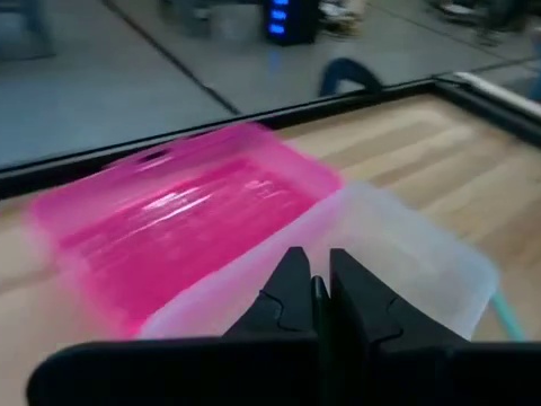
Find the depth of the spot at pixel column 134, row 258. A rough figure will do.
Answer:
268 millimeters
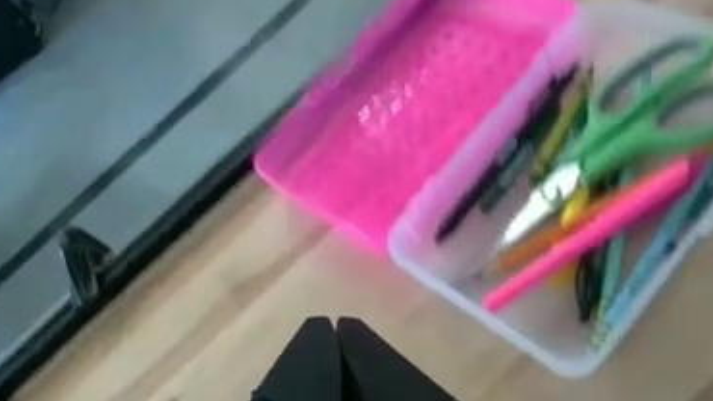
Find the depth of the spot at pixel column 26, row 268. A rough figure will do.
Answer:
1900 millimeters
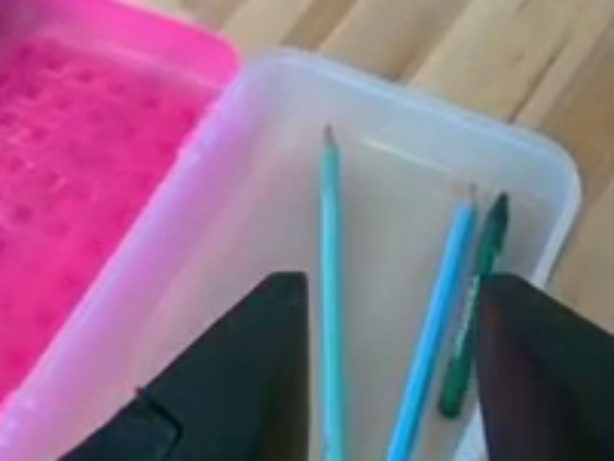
Find the depth of the spot at pixel column 600, row 71. A rough figure will do.
Answer:
409 millimeters
